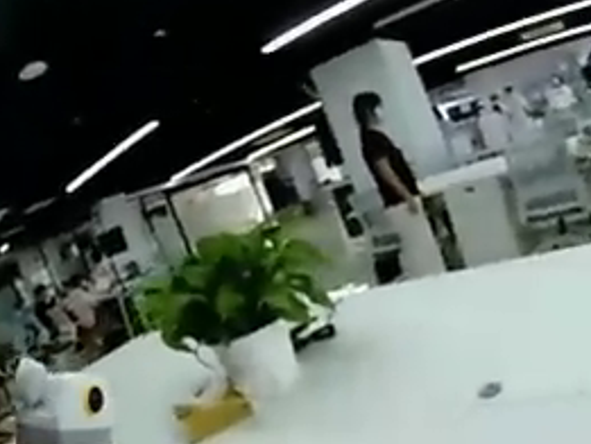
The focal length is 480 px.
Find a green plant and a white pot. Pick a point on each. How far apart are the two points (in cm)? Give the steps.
Green plant: at (243, 282), depth ≈ 84.8 cm
White pot: at (263, 365), depth ≈ 88.9 cm
Difference in the image plane ≈ 15.9 cm
Depth difference = 88.9 - 84.8 = 4.1 cm
Distance = sqrt(difference in the image plane^2 + depth difference^2) = sqrt(15.9^2 + 4.1^2) = 16.4 cm
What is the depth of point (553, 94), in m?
5.53
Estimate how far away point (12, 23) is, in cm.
226.0
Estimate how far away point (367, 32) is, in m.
5.45
